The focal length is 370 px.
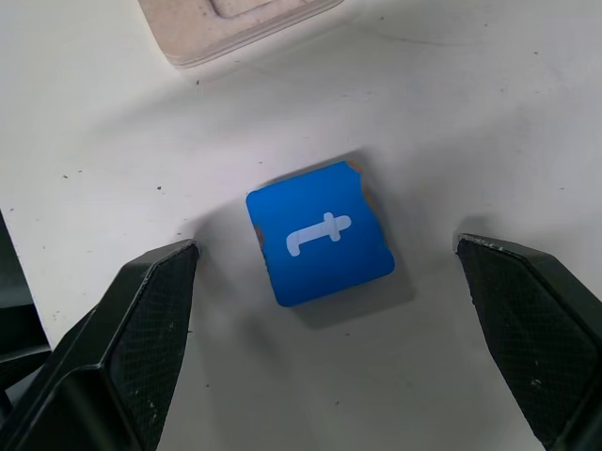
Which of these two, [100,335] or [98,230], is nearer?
[100,335]

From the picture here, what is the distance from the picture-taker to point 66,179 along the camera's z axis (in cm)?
11.2

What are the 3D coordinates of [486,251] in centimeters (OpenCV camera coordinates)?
(4.4, 0.6, 8.6)

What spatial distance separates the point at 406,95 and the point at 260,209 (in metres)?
0.06

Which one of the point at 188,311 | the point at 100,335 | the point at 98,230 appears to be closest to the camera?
the point at 100,335

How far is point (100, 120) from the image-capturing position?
0.370 ft

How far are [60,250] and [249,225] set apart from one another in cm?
5.8

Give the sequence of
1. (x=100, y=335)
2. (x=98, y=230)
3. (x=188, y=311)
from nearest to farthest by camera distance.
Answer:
(x=100, y=335) → (x=188, y=311) → (x=98, y=230)

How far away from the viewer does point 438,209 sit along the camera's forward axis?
108mm

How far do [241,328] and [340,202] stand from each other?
0.04 meters

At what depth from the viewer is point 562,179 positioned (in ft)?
0.36

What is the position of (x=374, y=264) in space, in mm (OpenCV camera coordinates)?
(20, 10, 93)

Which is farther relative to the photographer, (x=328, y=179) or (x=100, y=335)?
(x=328, y=179)

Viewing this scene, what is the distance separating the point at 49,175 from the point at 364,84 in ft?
0.33

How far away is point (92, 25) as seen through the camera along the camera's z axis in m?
0.11

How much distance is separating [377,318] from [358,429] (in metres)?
0.03

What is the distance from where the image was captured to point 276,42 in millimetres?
110

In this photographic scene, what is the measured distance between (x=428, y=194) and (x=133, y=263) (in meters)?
0.08

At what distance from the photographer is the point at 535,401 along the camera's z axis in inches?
2.77

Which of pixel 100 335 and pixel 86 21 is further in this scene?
pixel 86 21

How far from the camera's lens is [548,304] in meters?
0.07

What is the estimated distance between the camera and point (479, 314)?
0.09m

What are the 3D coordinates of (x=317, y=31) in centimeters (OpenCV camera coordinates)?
(0.6, -5.8, 11.1)
